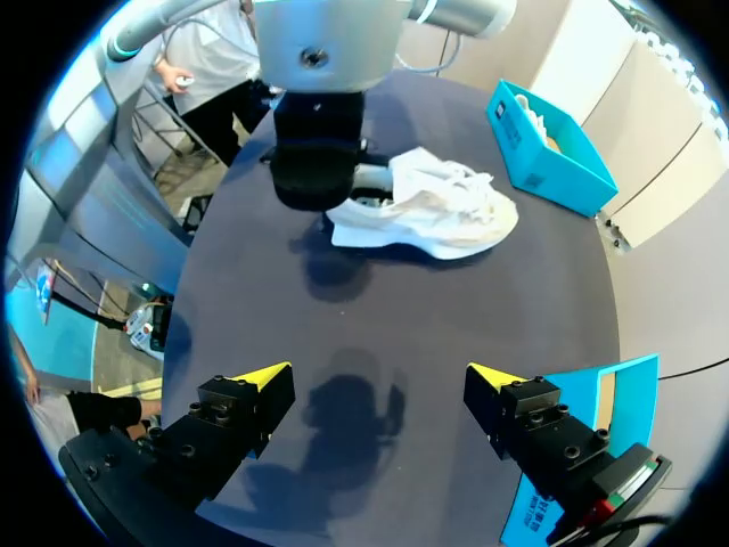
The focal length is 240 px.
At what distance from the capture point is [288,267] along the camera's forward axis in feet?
1.162

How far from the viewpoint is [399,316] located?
1.128ft

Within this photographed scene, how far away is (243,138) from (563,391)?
2322 mm

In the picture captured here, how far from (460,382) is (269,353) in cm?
28.1

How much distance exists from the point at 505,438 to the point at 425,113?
70.1 centimetres

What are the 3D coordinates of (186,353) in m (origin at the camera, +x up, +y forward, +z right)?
(-0.121, 0.286, -0.319)

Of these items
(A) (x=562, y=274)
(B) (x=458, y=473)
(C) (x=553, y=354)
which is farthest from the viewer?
(A) (x=562, y=274)

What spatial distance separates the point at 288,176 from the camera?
15.5 centimetres

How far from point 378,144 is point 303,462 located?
1.982ft

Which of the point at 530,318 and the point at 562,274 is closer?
the point at 530,318

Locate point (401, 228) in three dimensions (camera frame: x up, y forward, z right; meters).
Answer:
(0.067, 0.305, 0.028)

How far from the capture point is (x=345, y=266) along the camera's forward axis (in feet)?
1.191

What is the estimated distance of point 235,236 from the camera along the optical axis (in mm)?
364

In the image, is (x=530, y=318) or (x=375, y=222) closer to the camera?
(x=375, y=222)

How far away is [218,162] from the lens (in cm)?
138.8

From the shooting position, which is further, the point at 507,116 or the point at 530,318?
the point at 507,116

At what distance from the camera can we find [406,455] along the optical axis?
0.901ft

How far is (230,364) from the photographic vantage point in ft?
0.965

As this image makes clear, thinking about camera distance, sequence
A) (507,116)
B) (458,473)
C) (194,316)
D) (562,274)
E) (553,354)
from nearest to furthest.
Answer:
(458,473), (194,316), (553,354), (562,274), (507,116)

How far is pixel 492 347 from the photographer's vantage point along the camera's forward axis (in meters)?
0.339

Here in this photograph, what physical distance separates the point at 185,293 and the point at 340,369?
1.000ft

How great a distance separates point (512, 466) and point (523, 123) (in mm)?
693

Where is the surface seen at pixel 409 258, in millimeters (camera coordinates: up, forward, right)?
(35, 377, 47)
